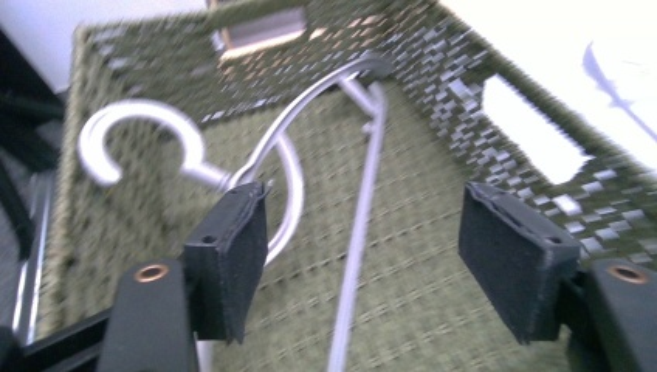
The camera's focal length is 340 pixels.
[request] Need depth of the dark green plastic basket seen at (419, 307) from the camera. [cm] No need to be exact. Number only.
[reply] 23
